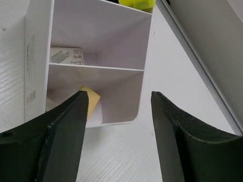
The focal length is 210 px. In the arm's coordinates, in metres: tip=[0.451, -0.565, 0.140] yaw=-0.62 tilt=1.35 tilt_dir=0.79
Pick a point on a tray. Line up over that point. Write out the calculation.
Tray: at (41, 37)
Spot straight below the gripper: (63, 119)
Error right in the picture ≈ -0.053 m
Error up in the picture ≈ 0.043 m
Picture right, in the arm's axes = (cos(yaw), sin(yaw)) = (cos(-0.62), sin(-0.62)) = (0.814, -0.581)
Picture up, in the arm's axes = (-sin(yaw), cos(yaw)) = (0.581, 0.814)
Move = error right × picture right + error up × picture up = -0.053 × (0.814, -0.581) + 0.043 × (0.581, 0.814) = (-0.018, 0.066) m
New position = tip + move = (0.451, -0.565) + (-0.018, 0.066) = (0.433, -0.499) m
Distance to move = √((-0.018)² + 0.066²) = 0.068 m
Lined up before moving (within 0.02 m)? 0.068 ≥ 0.02, so no
